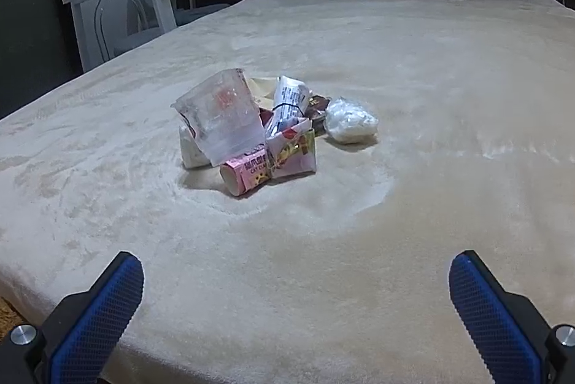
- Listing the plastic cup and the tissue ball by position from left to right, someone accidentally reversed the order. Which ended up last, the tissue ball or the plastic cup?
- The plastic cup
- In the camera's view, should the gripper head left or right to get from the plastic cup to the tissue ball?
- Right
